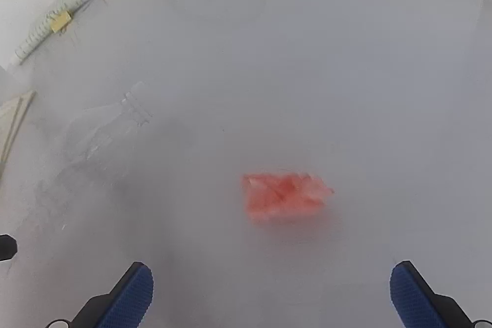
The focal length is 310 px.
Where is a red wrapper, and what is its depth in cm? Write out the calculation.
Pixel: (283, 196)
Edges: (244, 198), (332, 193)
Size in the image = sqrt((332 - 244)^2 + (198 - 193)^2) = 88 px
True size: about 5.3 cm
Depth = focal length * true size / size in the image = 310 * 5.3 / 88 = 18.7 cm
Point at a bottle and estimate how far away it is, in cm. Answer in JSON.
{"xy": [101, 132], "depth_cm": 27.8}
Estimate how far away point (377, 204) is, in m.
0.18
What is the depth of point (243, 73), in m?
0.25
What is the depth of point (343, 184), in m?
0.19
